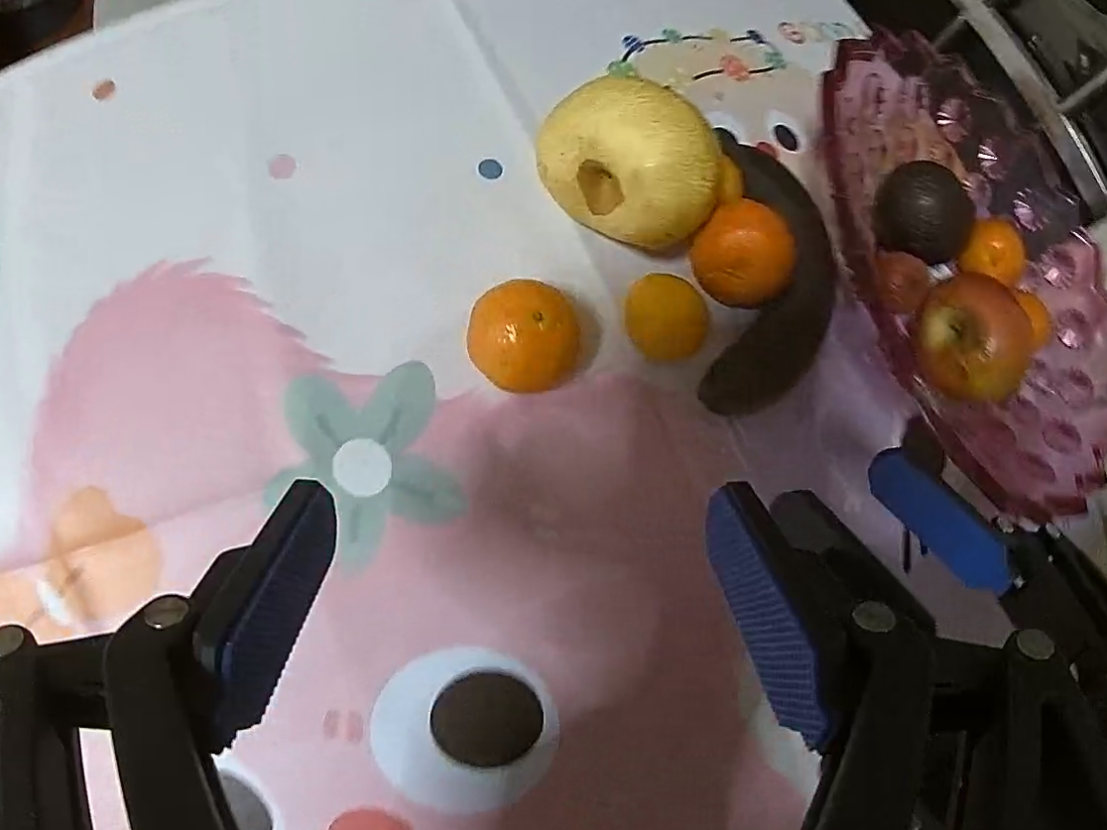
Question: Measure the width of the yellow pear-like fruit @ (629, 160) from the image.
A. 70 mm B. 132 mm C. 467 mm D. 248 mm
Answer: A.

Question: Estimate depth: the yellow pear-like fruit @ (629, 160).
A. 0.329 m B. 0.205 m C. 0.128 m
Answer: B.

